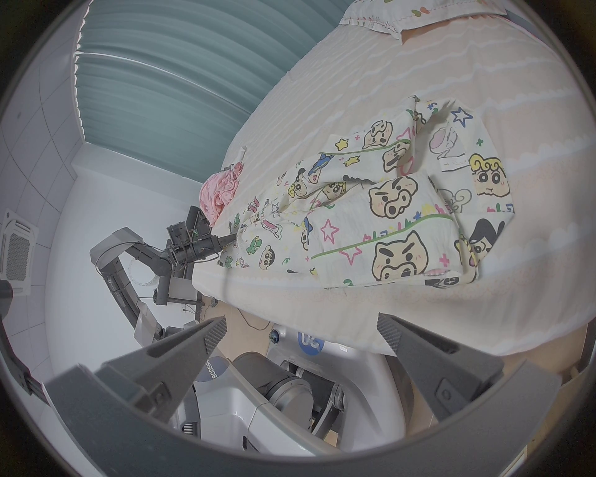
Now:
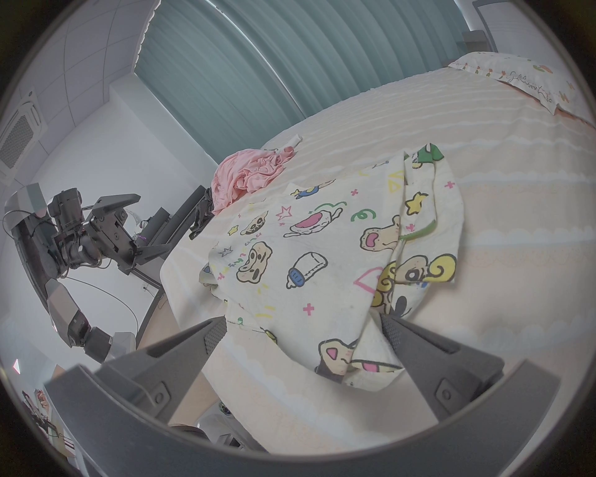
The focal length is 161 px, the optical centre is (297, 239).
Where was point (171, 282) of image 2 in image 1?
[203, 280]
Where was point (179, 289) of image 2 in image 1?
[209, 279]
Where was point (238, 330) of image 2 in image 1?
[235, 270]
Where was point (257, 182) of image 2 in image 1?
[227, 197]
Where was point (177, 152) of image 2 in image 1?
[159, 188]
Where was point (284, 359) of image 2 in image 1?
[246, 268]
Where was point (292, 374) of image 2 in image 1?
[248, 271]
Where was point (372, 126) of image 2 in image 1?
[273, 135]
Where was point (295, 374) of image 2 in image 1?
[249, 271]
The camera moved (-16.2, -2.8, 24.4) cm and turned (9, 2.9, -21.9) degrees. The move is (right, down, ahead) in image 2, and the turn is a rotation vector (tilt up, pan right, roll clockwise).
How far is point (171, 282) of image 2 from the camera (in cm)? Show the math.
Match in image 1: (203, 280)
Lens distortion: too large to triangulate
Depth ≈ 45.6 cm
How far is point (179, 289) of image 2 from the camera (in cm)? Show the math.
Match in image 1: (209, 279)
Lens distortion: too large to triangulate
Depth ≈ 36.7 cm
